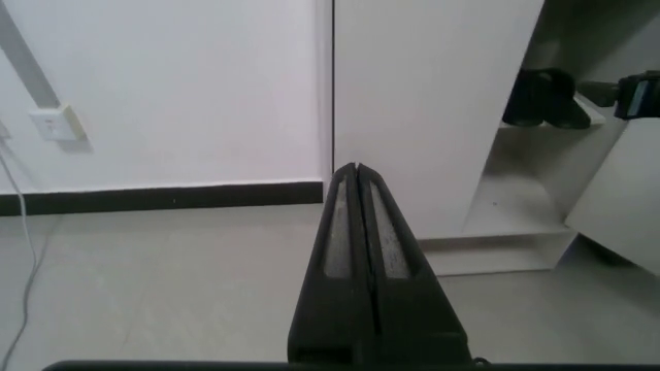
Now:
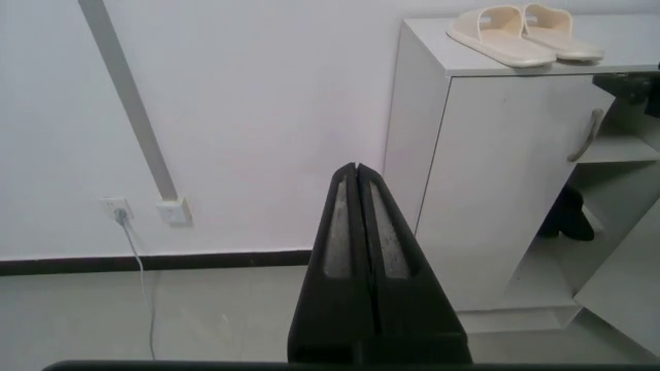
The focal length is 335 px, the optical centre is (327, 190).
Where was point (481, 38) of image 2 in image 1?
out of view
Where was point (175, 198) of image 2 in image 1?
[56, 105]
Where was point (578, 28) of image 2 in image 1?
out of view
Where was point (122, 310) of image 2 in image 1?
out of view
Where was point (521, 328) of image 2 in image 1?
[501, 273]
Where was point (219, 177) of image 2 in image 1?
[106, 74]
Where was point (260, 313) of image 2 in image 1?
[172, 259]
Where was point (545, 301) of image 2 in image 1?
[526, 228]
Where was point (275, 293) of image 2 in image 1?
[195, 236]
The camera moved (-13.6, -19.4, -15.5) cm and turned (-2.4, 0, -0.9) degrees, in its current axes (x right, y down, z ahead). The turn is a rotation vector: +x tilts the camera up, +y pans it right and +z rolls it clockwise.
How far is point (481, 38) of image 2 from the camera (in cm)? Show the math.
Match in image 1: out of view, so can't triangulate
Depth by eye ≈ 38.5 cm
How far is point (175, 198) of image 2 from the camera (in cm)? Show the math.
Match in image 1: (56, 105)
Lens distortion: small
Without the rotation = (56, 105) rotated by (2.4, 0, 0.9) degrees = (54, 86)
Disparity in x = 54 - 175 = -121 px
Pixels from centre = 54 - 327 = -273 px
Depth = (focal length × move right - pixels from centre × move ahead) / disparity = (335 × (-13.6) - (-273) × (-15.5)) / (-121) = (-4556 - 4231.5) / (-121) = -8787.5 / (-121) = 72.6 cm
